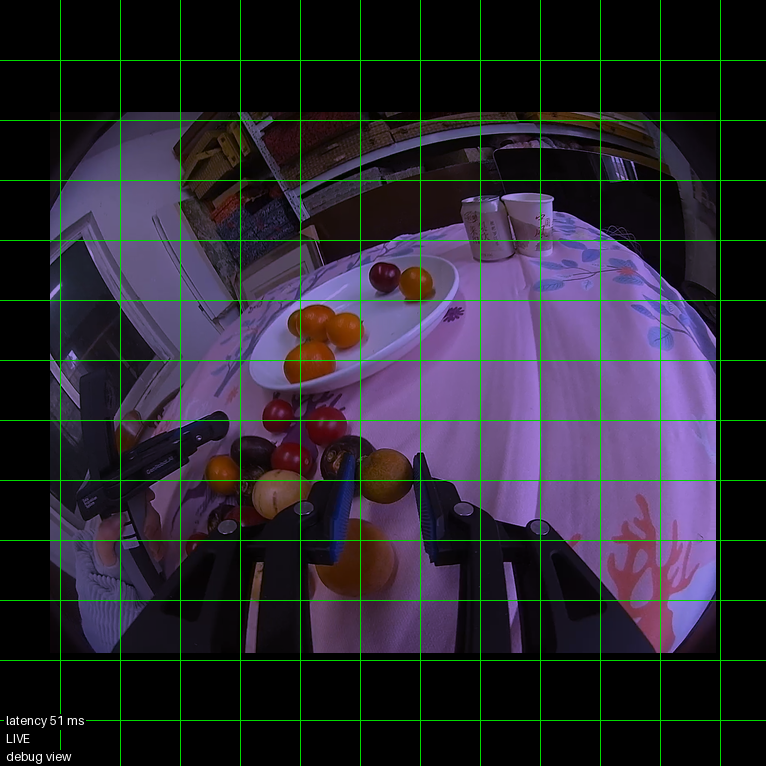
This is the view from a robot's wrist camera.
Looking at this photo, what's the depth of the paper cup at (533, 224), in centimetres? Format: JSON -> {"value_cm": 22.8}
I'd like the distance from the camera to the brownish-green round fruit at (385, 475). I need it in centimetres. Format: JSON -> {"value_cm": 11.3}
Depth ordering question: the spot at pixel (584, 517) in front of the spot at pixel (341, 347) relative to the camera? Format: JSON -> {"value": true}
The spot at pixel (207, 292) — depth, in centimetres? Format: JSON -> {"value_cm": 115.7}
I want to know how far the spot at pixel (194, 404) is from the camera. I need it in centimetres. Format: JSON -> {"value_cm": 35.3}
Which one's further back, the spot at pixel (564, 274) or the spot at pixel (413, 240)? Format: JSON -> {"value": "spot at pixel (413, 240)"}
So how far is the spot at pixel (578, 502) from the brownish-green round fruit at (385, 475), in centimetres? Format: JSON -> {"value_cm": 10.2}
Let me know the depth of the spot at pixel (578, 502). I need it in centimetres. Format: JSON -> {"value_cm": 9.5}
